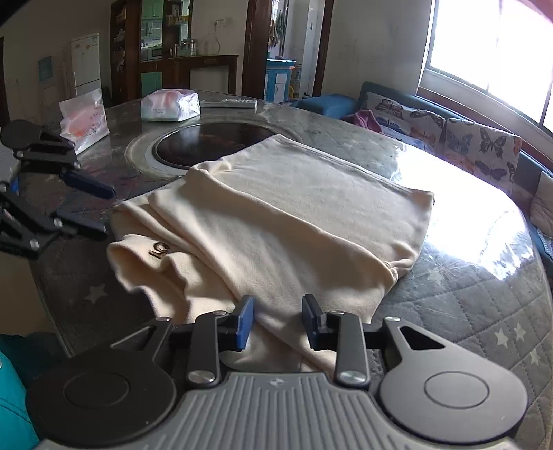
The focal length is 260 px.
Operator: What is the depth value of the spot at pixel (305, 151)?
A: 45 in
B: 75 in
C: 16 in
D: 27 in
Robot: C
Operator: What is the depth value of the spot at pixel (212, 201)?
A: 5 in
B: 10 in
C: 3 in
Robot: B
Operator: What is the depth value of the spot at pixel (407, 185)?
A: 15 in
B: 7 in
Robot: A
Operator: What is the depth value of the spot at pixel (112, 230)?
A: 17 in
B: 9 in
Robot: B
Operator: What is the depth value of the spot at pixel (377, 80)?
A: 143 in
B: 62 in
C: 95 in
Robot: B
